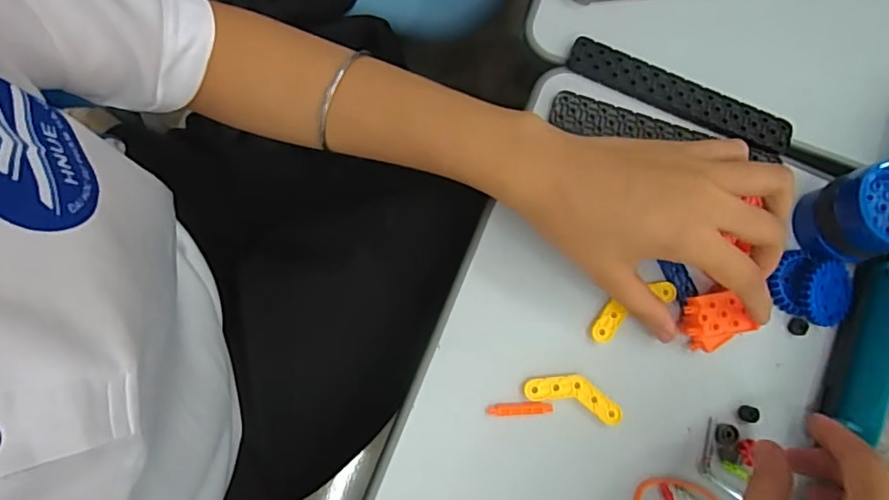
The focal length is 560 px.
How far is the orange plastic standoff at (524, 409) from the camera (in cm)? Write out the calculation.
Edge pixels: (486, 411), (553, 407)
True size ≈ 3.9 cm
Size in pixels = √((553 - 486)² + (411 - 407)²) = 67 px
Depth = focal length × true size / size in pixels = 560 × 3.9 / 67 = 32.6 cm
